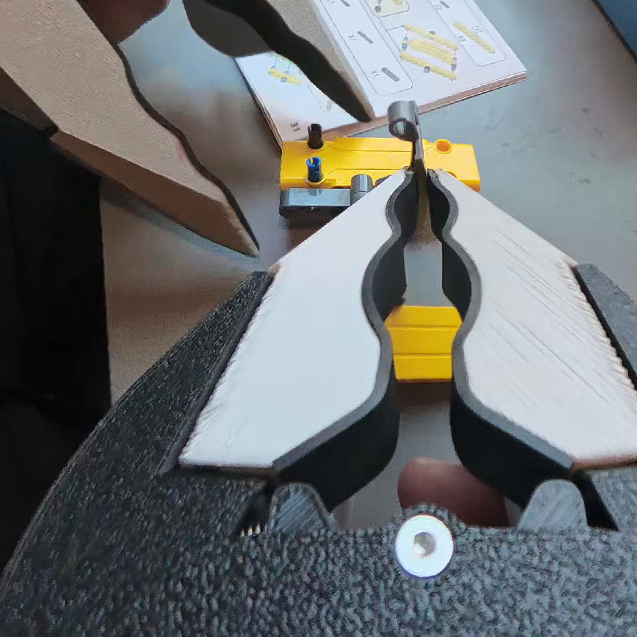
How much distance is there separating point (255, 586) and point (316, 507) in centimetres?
1.1

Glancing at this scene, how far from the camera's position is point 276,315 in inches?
3.57

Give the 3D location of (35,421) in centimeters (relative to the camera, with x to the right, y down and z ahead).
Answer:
(-14.0, 4.7, 31.3)

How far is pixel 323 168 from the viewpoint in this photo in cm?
17.7

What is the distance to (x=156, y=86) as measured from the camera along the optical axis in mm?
213

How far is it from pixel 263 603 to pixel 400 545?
14 mm

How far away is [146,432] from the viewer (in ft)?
0.253

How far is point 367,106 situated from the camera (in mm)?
179

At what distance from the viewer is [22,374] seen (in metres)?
0.328

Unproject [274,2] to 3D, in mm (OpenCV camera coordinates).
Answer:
(-15, -102, 152)

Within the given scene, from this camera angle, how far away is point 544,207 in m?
0.193

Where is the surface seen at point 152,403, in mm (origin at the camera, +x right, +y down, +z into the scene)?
(-22, 11, 81)

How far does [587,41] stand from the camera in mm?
221

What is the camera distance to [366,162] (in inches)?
7.01
